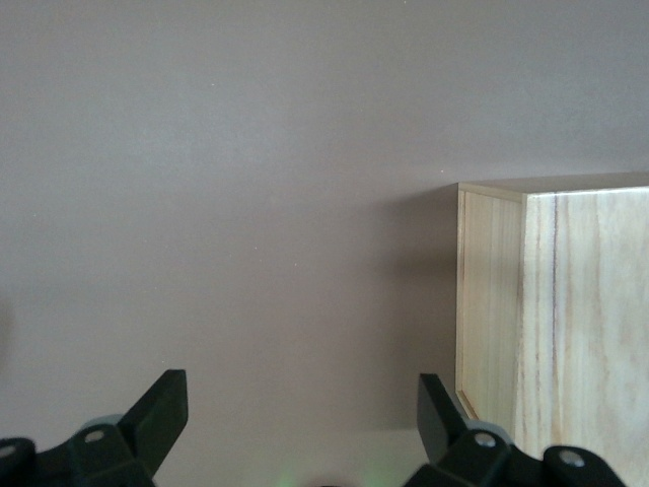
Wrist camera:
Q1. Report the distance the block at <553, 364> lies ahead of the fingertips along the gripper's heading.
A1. Still 240 mm.

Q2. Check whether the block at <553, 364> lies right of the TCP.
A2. Yes.

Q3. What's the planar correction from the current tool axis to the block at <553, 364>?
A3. It's 247 mm to the right and 82 mm down in the gripper's frame.

